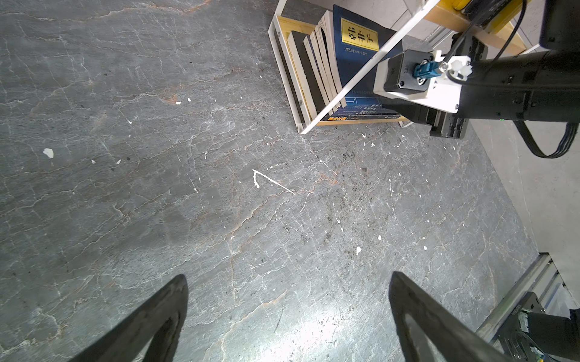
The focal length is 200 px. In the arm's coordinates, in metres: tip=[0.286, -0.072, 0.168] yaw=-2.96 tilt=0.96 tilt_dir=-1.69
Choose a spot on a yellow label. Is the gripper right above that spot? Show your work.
Yellow label: pixel (359, 35)
Where the gripper would land: (234, 279)
Offset right in the image: about 0.138 m
Offset up in the image: about 0.314 m
Image right, in the arm's axes = (cos(yaw), sin(yaw)) = (cos(-2.96), sin(-2.96)) = (-0.984, -0.181)
Image up, in the arm's axes = (-sin(yaw), cos(yaw)) = (0.181, -0.984)
Move = offset right * image right + offset up * image up = 0.138 * (-0.984, -0.181) + 0.314 * (0.181, -0.984) = (-0.079, -0.334) m
New position = tip + move = (0.286, -0.072) + (-0.079, -0.334) = (0.207, -0.406) m
Length of the move = sqrt((-0.079)^2 + (-0.334)^2) = 0.343 m
Lined up (within 0.02 m)? 0.343 >= 0.02, so no
